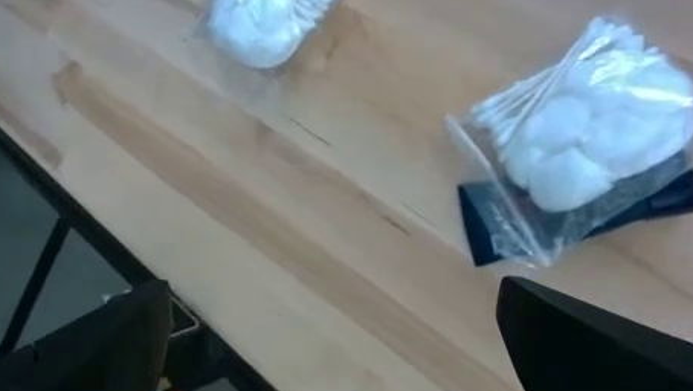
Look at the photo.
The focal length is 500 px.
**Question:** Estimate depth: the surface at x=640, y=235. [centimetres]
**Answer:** 25.1 centimetres

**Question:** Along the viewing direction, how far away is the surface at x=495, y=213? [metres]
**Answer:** 0.261 metres

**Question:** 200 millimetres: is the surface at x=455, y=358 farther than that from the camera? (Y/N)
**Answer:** Y

